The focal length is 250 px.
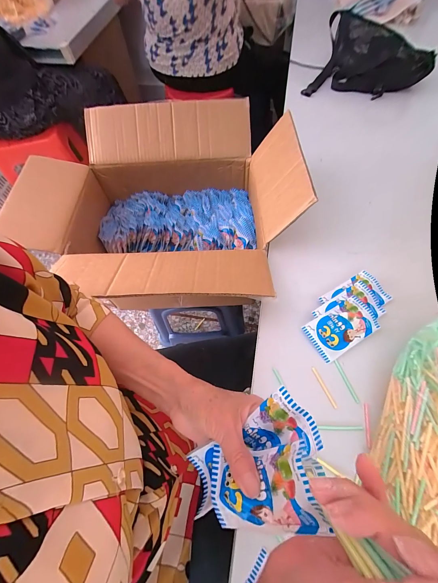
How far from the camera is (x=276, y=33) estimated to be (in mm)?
1061

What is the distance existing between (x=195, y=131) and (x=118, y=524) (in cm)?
70.9

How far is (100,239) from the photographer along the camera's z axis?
62.6 cm

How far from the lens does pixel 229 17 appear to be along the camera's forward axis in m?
0.868

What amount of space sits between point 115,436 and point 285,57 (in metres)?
1.427

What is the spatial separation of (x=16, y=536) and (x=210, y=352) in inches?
18.38

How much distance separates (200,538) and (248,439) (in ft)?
0.995

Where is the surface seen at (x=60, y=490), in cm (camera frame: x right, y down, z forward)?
(-10.8, 13.6, 17.6)

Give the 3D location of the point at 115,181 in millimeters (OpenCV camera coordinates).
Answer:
(-261, -281, 644)

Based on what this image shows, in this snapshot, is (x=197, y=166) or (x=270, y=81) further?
(x=270, y=81)

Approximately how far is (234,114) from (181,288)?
46.8 cm

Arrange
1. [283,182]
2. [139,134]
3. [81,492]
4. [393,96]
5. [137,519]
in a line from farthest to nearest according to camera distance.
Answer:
[393,96]
[139,134]
[283,182]
[137,519]
[81,492]

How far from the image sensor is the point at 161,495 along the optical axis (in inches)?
11.83

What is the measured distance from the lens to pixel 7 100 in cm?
84.6

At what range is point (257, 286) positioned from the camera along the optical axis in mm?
386

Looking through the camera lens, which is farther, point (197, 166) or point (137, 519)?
point (197, 166)

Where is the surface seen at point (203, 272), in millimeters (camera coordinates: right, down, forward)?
(-24, -31, 410)

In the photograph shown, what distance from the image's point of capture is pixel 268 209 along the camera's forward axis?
0.474 meters

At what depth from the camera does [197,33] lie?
2.762 feet

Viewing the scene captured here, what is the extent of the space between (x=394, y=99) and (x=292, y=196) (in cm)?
58.6

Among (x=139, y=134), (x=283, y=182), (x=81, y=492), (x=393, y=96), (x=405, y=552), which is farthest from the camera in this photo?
(x=393, y=96)

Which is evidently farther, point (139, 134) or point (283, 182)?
point (139, 134)

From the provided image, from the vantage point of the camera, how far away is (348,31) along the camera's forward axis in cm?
69.3
